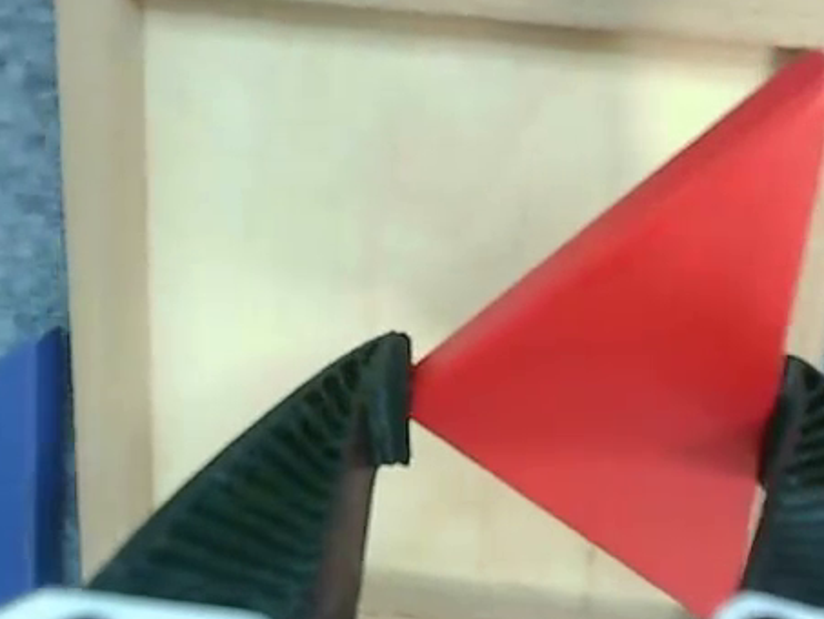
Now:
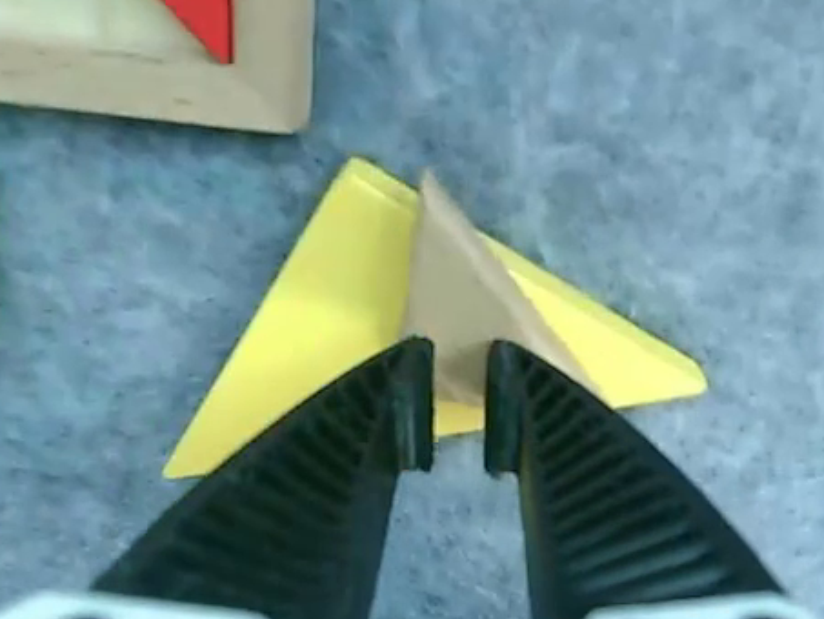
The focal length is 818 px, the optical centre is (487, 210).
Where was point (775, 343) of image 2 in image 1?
out of view
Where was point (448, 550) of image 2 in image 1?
out of view
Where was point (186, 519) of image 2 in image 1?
on the gripper
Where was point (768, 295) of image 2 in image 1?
out of view
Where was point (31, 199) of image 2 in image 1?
out of view
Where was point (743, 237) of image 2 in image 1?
out of view
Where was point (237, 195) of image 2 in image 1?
out of view
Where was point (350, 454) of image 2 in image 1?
on the gripper
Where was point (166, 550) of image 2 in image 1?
on the gripper
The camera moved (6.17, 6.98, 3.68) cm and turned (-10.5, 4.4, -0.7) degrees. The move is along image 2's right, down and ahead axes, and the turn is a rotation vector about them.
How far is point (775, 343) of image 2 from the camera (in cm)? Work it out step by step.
Match in image 1: out of view, so can't triangulate
Depth by eye ≈ 14.2 cm
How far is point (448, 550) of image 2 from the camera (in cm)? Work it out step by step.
Match in image 1: out of view, so can't triangulate
Depth by eye ≈ 16.1 cm
